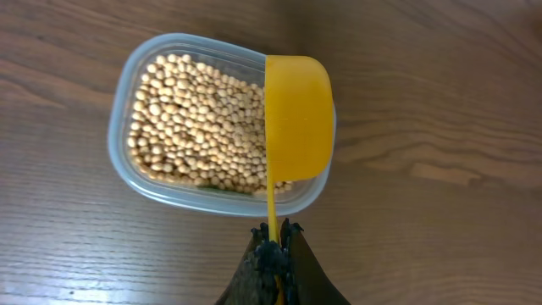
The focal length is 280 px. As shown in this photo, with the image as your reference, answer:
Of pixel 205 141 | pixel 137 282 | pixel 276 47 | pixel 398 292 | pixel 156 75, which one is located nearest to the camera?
pixel 156 75

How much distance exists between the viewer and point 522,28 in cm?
41.7

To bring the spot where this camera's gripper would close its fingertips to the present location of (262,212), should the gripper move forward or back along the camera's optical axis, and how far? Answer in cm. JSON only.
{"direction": "forward", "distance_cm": 11.1}

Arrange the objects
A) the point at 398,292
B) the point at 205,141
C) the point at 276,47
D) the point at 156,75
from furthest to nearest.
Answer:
the point at 398,292, the point at 276,47, the point at 205,141, the point at 156,75

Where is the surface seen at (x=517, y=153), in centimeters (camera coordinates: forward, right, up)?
(40.0, 36.5, -0.4)

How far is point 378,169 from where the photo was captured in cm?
32.1

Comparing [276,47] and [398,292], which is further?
[398,292]

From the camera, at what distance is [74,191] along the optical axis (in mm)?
228

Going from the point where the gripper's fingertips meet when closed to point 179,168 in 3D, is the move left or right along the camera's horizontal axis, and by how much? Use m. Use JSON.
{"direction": "left", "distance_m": 0.065}

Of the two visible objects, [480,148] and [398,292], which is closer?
[398,292]

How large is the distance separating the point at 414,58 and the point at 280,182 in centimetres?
25.4

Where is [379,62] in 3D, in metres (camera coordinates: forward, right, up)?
(0.330, 0.134, 0.107)

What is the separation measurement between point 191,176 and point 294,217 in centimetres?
12.7

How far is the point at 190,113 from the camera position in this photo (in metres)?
0.214

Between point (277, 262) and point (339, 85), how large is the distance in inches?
10.55

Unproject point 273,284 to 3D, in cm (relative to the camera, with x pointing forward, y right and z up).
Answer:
(6.4, 0.1, -3.1)

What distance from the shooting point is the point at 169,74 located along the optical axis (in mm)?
198

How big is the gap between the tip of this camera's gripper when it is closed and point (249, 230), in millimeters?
183

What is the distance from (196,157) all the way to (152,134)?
0.036 meters

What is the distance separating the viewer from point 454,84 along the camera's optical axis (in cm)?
36.8

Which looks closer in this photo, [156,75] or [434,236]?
[156,75]

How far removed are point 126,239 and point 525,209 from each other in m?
0.526

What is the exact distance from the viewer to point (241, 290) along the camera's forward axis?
0.204 feet

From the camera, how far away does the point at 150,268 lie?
0.244 meters

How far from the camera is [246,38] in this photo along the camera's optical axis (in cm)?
27.7

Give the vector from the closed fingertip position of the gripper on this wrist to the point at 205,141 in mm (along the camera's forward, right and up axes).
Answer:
(123, -50, 43)

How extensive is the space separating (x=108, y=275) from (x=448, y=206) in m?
0.391
